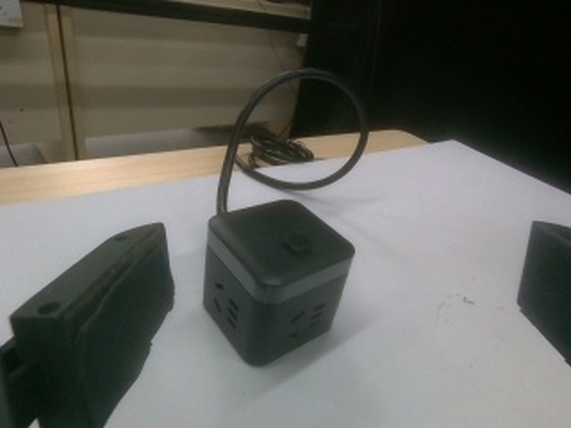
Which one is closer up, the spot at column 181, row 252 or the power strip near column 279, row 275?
the power strip near column 279, row 275

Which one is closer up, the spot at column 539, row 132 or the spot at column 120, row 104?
the spot at column 539, row 132

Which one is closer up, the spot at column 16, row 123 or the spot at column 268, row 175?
the spot at column 268, row 175

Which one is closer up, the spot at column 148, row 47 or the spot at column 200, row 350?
the spot at column 200, row 350

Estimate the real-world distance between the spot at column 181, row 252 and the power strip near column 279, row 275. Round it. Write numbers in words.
four inches

